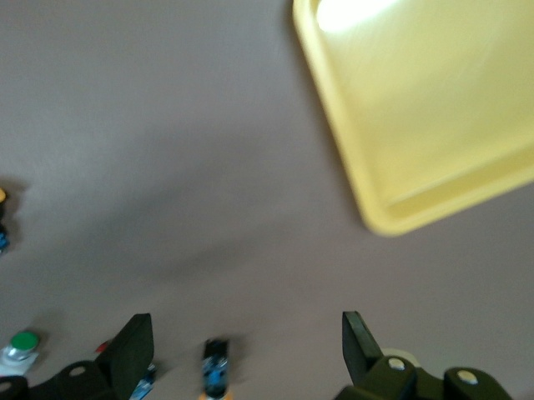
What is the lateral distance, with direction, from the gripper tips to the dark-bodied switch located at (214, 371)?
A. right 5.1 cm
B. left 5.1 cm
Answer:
B.
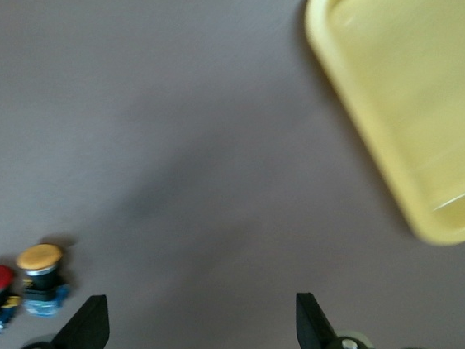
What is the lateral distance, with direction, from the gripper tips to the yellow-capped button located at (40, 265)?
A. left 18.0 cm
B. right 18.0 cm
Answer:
A.
